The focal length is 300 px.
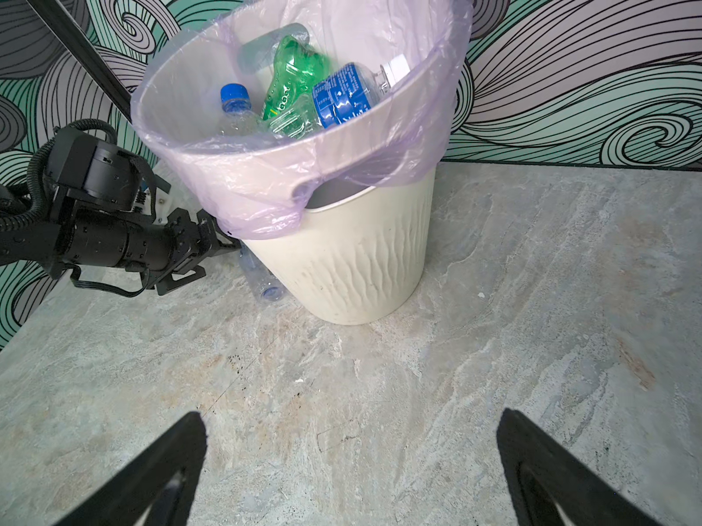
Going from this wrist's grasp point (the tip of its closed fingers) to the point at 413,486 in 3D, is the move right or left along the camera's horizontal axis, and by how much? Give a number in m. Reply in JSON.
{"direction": "right", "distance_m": 0.068}

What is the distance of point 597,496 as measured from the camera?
0.062 meters

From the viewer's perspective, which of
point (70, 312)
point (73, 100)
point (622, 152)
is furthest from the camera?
point (73, 100)

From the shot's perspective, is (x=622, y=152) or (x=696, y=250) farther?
(x=622, y=152)

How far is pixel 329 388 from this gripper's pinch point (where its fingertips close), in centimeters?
31.3

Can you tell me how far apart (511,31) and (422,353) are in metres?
0.430

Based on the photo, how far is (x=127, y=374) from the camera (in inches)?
18.22

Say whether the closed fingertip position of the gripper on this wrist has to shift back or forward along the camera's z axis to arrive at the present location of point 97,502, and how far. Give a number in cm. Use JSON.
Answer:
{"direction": "back", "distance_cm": 3.4}

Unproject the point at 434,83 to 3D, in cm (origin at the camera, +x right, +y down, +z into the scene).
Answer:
(5.1, -10.4, 18.2)

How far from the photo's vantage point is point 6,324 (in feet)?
1.910

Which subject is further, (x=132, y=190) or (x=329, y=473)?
(x=329, y=473)

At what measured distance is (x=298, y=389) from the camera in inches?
15.62

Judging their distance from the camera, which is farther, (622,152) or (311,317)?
(622,152)

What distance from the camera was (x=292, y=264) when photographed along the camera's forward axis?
0.894 feet

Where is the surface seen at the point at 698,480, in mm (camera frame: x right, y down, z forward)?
(323, 190, 278)

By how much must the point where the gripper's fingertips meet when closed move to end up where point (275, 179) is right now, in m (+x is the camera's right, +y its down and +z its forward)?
(-0.044, -0.097, 0.084)

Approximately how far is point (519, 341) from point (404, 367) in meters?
0.145

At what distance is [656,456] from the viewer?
0.292 metres

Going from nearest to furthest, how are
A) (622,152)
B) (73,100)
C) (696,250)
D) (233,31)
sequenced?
(233,31) < (696,250) < (622,152) < (73,100)

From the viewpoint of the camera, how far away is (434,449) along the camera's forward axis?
0.333 m

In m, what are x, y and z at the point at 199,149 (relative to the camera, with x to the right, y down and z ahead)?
(-0.092, -0.064, 0.178)

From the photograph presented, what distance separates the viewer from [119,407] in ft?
1.433

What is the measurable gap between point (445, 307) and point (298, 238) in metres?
0.261

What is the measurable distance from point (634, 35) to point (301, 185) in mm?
485

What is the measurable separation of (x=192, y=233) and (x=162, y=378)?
22.3 cm

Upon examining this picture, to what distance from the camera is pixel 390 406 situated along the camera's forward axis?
0.364 m

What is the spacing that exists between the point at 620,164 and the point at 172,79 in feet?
2.162
